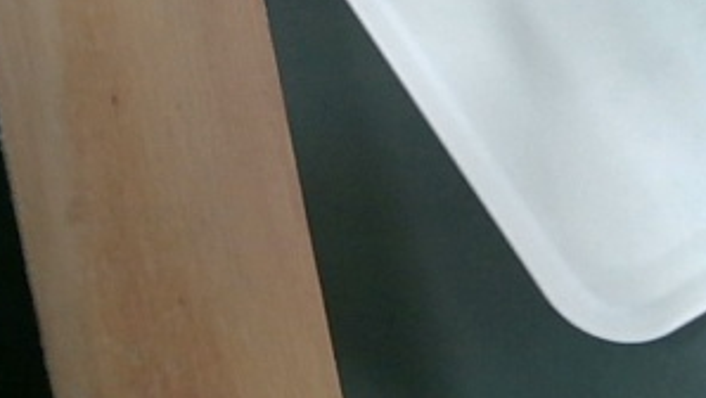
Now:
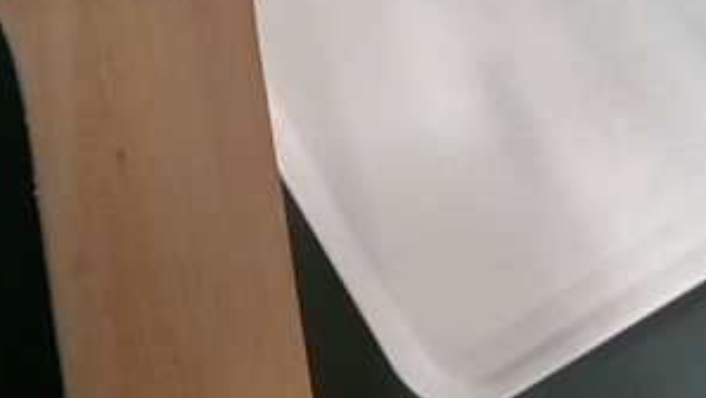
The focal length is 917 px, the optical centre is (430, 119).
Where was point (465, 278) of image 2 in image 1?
[625, 194]
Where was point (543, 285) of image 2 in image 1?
out of view
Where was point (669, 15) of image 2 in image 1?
out of view
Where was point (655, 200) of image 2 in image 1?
out of view
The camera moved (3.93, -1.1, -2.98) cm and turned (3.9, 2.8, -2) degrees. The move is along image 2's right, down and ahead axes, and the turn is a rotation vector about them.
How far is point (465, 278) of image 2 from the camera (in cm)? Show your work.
In image 1: (625, 194)
Lens distortion: small
With the camera's turn undone = (625, 194) rotated by (-3.9, -2.8, 2) degrees = (576, 262)
Shift in x = 576 - 465 = 111 px
Pixels from centre = 576 - 430 = 146 px
Depth = (focal length × move right - pixels from centre × move ahead) / shift = (917 × 3.93 - 146 × (-2.98)) / 111 = (3603.81 - (-435.08)) / 111 = 4038.89 / 111 = 36.4 cm
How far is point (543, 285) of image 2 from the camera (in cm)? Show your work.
In image 1: out of view, so can't triangulate
Estimated depth ≈ 34.8 cm
